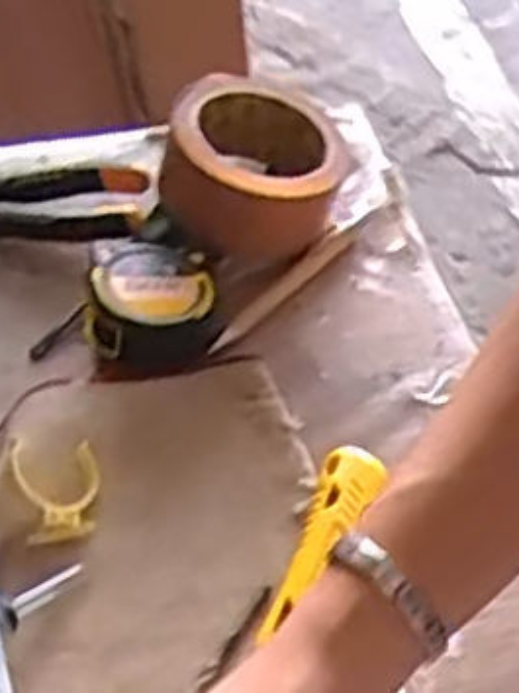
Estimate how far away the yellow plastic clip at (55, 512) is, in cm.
54.5
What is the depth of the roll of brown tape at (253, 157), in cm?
67.6
